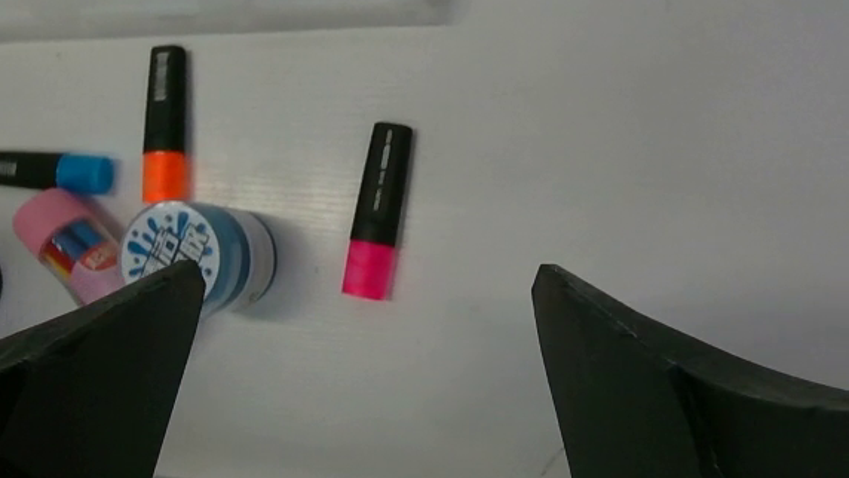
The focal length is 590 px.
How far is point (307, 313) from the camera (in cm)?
35.8
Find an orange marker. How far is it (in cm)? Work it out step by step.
Pixel: (164, 132)
Edge pixels: (146, 124), (184, 124)
Size in the image = 184 - 146 = 38 px
True size ≈ 2.4 cm
Distance from the camera = focal length × true size / size in the image = 590 × 2.4 / 38 = 37.3 cm
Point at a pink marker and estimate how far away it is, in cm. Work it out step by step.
Pixel: (371, 251)
Edge pixels: (365, 297), (392, 124)
Size in the image = √((392 - 365)² + (297 - 124)²) = 175 px
True size ≈ 10.2 cm
Distance from the camera = focal length × true size / size in the image = 590 × 10.2 / 175 = 34.4 cm
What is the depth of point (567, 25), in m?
0.341
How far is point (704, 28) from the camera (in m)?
0.326
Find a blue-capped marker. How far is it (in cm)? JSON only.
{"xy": [33, 169], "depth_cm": 39.0}
